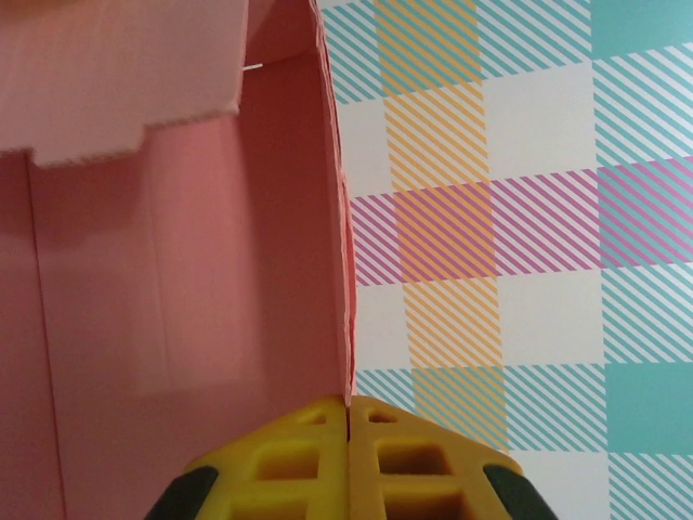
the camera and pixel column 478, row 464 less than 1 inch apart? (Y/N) N
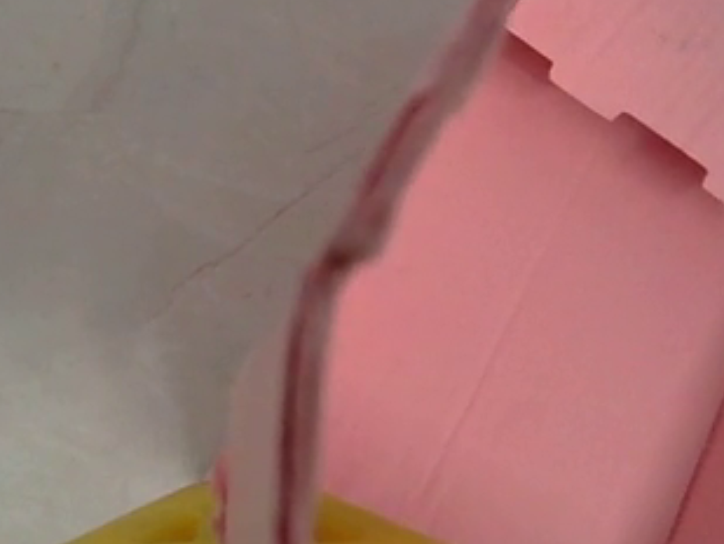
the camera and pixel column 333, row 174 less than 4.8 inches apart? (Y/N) N
